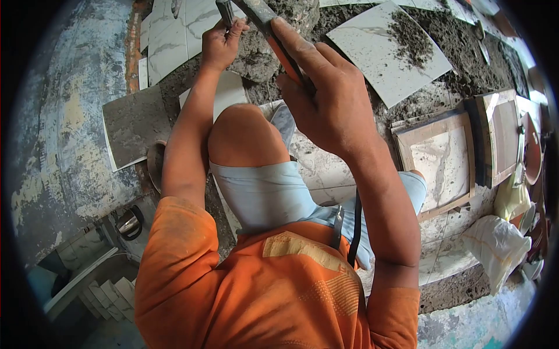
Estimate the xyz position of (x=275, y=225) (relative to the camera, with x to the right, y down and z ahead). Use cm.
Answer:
(-1.9, 11.2, 40.5)

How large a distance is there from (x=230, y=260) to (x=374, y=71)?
0.746 m

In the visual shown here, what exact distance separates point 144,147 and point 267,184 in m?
0.946

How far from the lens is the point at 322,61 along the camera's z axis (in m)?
0.125

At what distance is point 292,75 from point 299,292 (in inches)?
10.77

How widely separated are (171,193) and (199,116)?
0.499ft

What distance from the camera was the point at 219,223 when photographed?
1056 millimetres

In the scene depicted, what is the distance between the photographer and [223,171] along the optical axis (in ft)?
0.938

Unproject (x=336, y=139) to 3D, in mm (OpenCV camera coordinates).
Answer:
(50, -36, 164)

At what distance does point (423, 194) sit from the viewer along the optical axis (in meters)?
0.469

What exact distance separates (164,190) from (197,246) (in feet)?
0.402

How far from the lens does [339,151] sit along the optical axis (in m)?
0.179

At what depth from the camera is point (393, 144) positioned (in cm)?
61.1

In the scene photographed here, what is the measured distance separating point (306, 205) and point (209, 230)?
25.6 centimetres

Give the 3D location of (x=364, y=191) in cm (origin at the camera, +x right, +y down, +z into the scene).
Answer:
(9.8, 1.7, 20.2)

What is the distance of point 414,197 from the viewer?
451mm

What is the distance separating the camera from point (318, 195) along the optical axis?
2.541ft

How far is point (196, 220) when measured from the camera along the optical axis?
250mm
